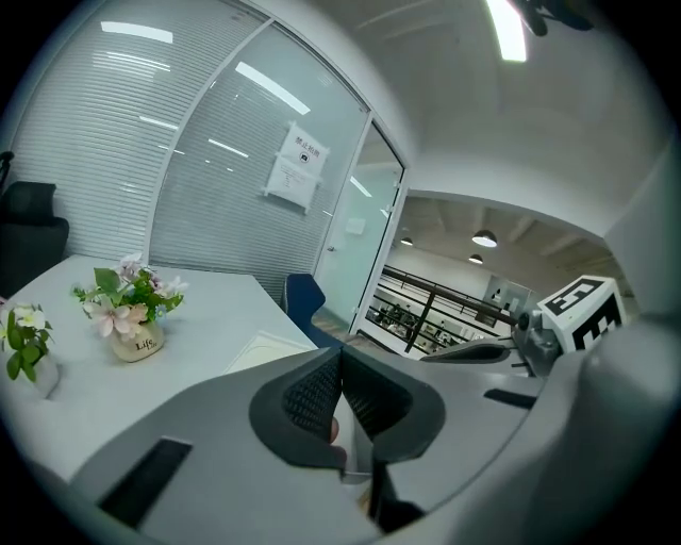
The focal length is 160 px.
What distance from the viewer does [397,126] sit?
1.412 m

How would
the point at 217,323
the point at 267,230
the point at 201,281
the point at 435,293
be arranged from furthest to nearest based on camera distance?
the point at 435,293
the point at 267,230
the point at 201,281
the point at 217,323

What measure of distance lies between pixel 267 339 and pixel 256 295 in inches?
16.24

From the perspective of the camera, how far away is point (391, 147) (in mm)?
1544

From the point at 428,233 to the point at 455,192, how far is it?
280.6 centimetres

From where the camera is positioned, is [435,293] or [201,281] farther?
[435,293]

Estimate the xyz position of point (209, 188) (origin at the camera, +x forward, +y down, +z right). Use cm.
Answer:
(62.2, -40.7, -64.6)

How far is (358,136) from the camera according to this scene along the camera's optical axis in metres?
1.140

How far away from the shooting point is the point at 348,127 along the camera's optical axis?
103.7 centimetres

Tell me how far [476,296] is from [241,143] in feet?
20.082

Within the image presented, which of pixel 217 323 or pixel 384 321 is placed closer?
pixel 217 323

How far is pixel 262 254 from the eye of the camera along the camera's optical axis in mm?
952

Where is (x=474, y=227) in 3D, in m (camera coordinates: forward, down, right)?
(3.078, -1.021, 3.197)

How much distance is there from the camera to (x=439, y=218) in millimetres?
3582

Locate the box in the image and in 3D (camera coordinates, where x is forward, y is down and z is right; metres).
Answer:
(265, 346), at (0.309, 0.164, -0.157)

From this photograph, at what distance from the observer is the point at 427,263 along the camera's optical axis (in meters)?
4.855

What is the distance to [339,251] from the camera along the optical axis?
2294 mm

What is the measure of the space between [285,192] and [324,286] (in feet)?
5.466
